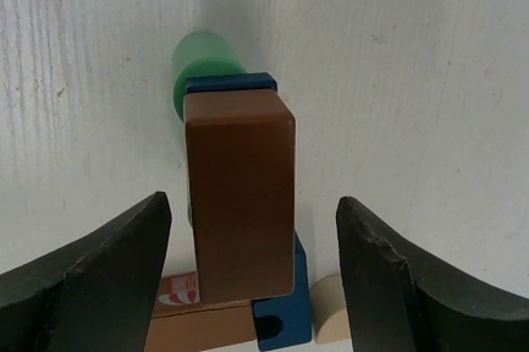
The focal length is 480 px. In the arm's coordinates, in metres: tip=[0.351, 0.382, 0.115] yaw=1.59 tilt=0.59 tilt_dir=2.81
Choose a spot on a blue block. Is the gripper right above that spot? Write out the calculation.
Blue block: at (249, 80)
Spot straight below the gripper: (252, 204)
Error right in the picture ≈ 0.003 m
Error up in the picture ≈ 0.035 m
Picture right, in the arm's axes = (cos(yaw), sin(yaw)) = (cos(1.59), sin(1.59)) = (-0.019, 1.000)
Picture up, in the arm's axes = (-sin(yaw), cos(yaw)) = (-1.000, -0.019)
Move = error right × picture right + error up × picture up = 0.003 × (-0.019, 1.000) + 0.035 × (-1.000, -0.019) = (-0.035, 0.002) m
Target = tip + move = (0.351, 0.382) + (-0.035, 0.002) = (0.316, 0.384) m
Distance to move = √((-0.035)² + 0.002²) = 0.035 m
Lined up (within 0.02 m)? 0.035 ≥ 0.02, so no
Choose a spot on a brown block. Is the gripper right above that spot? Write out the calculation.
Brown block: at (238, 131)
Spot straight below the gripper: (252, 204)
Error right in the picture ≈ -0.006 m
Error up in the picture ≈ 0.028 m
Picture right, in the arm's axes = (cos(yaw), sin(yaw)) = (cos(1.59), sin(1.59)) = (-0.019, 1.000)
Picture up, in the arm's axes = (-sin(yaw), cos(yaw)) = (-1.000, -0.019)
Move = error right × picture right + error up × picture up = -0.006 × (-0.019, 1.000) + 0.028 × (-1.000, -0.019) = (-0.028, -0.007) m
Target = tip + move = (0.351, 0.382) + (-0.028, -0.007) = (0.323, 0.375) m
Distance to move = √((-0.028)² + (-0.007)²) = 0.029 m
Lined up (within 0.02 m)? 0.029 ≥ 0.02, so no
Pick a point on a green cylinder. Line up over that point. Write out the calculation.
Green cylinder: at (203, 53)
Spot straight below the gripper: (252, 204)
Error right in the picture ≈ -0.010 m
Error up in the picture ≈ 0.040 m
Picture right, in the arm's axes = (cos(yaw), sin(yaw)) = (cos(1.59), sin(1.59)) = (-0.019, 1.000)
Picture up, in the arm's axes = (-sin(yaw), cos(yaw)) = (-1.000, -0.019)
Move = error right × picture right + error up × picture up = -0.010 × (-0.019, 1.000) + 0.040 × (-1.000, -0.019) = (-0.040, -0.011) m
Target = tip + move = (0.351, 0.382) + (-0.040, -0.011) = (0.311, 0.371) m
Distance to move = √((-0.040)² + (-0.011)²) = 0.041 m
Lined up to begin with (within 0.02 m)? 0.041 ≥ 0.02, so no
